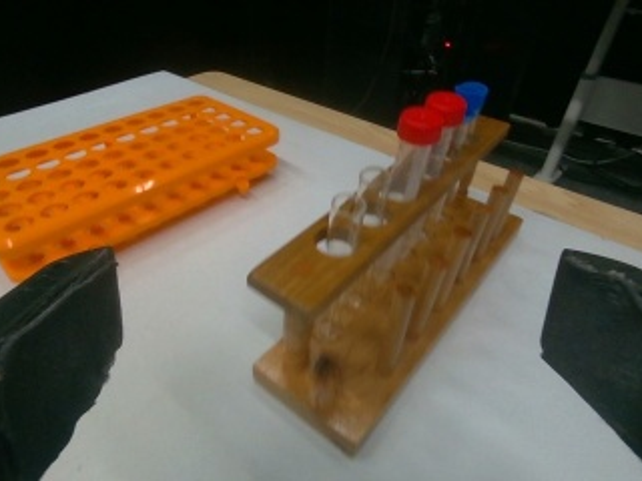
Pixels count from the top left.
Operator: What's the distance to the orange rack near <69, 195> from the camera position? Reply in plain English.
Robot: In camera coordinates, the orange rack near <69, 195> has a depth of 0.304 meters.
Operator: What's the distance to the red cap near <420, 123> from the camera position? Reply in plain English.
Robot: In camera coordinates, the red cap near <420, 123> has a depth of 0.205 meters.
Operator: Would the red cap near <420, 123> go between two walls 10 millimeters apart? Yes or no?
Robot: No.
